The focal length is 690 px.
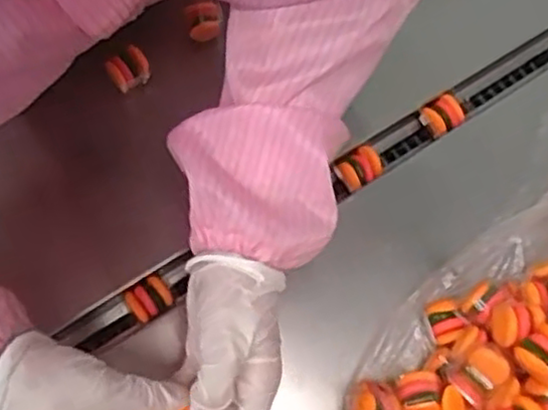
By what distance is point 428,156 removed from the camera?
23.65 inches

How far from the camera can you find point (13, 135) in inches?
28.00

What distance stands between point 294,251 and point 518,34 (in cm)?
56.4

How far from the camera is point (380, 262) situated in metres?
0.588

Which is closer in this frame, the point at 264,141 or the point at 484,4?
the point at 264,141

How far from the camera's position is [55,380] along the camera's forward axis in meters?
0.346

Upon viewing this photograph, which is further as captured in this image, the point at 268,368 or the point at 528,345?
the point at 528,345

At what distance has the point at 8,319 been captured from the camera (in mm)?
360

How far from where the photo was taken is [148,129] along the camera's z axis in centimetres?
61.3

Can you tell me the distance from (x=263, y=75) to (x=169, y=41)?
9.45 inches

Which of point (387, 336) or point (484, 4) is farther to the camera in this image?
point (484, 4)

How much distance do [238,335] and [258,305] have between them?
0.064 ft

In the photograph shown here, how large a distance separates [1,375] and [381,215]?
0.350 m

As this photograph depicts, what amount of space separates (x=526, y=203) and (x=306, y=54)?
275 millimetres

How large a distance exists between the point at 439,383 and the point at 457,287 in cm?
9.5

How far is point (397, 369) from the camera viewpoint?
52.3cm

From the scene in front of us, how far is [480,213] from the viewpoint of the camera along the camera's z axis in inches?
22.58

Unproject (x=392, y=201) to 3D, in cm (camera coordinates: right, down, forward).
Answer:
(10.1, -0.3, 59.6)

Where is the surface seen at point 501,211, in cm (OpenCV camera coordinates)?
(18.5, 0.5, 57.1)

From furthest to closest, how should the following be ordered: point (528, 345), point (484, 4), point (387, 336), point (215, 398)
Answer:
point (484, 4) → point (387, 336) → point (528, 345) → point (215, 398)

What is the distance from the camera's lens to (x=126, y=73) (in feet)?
1.934

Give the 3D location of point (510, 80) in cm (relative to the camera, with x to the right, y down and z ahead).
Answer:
(22.6, -11.9, 67.3)

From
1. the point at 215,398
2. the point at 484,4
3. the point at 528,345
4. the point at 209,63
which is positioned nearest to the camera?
the point at 215,398
